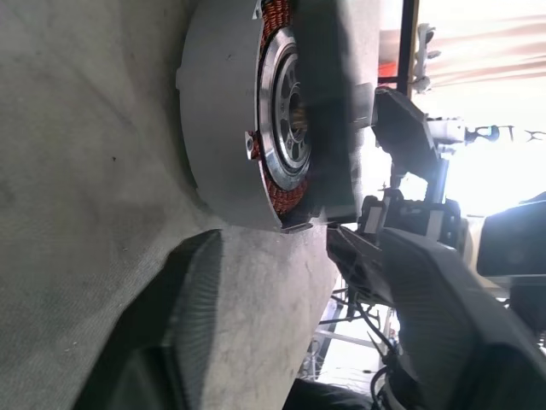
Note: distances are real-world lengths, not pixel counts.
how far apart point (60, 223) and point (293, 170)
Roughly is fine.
9 cm
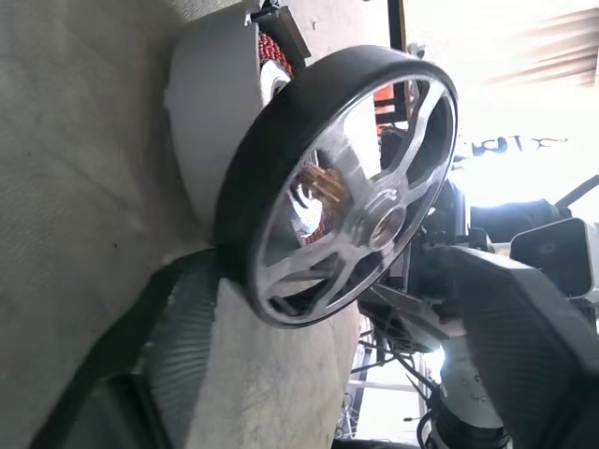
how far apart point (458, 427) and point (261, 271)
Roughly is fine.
28 cm
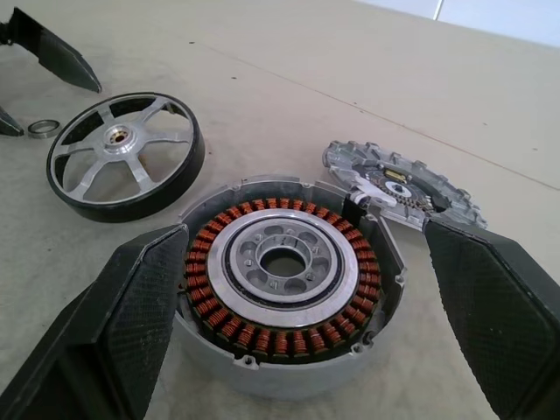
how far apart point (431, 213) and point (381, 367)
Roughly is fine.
8 cm
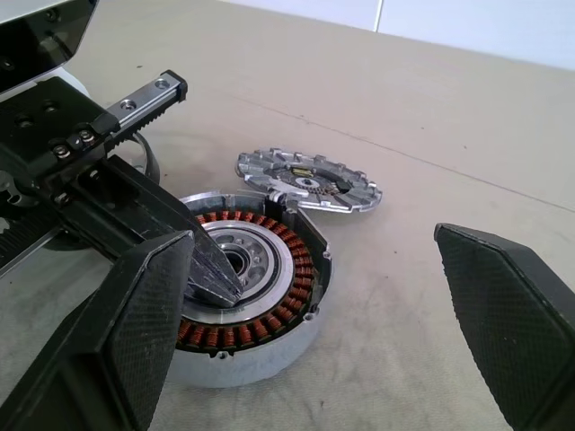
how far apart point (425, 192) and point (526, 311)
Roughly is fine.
19 cm
